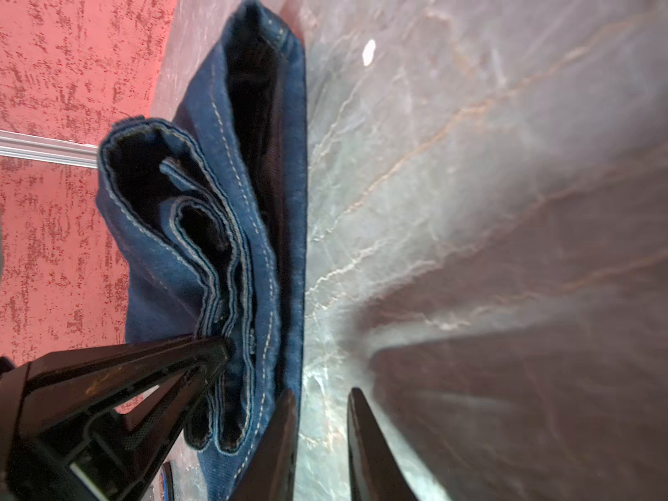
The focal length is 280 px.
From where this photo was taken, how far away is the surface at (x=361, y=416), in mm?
Around 79 millimetres.

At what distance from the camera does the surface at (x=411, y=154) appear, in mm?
Around 90 millimetres.

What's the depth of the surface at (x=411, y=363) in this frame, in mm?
Around 91 millimetres.

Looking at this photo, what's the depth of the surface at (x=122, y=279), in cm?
Around 61.3 centimetres.

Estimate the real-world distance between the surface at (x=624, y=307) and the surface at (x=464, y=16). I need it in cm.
Around 7.4 centimetres.

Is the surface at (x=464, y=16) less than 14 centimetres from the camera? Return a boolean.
True

